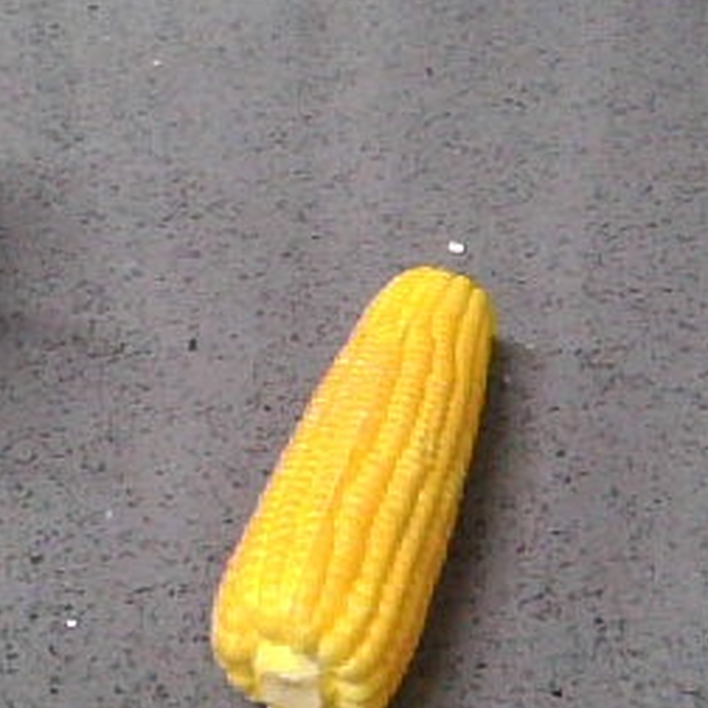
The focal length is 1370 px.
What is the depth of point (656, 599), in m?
0.385
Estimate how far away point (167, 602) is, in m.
0.384
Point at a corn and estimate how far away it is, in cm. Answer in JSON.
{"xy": [361, 493], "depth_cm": 35.4}
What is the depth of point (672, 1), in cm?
66.3
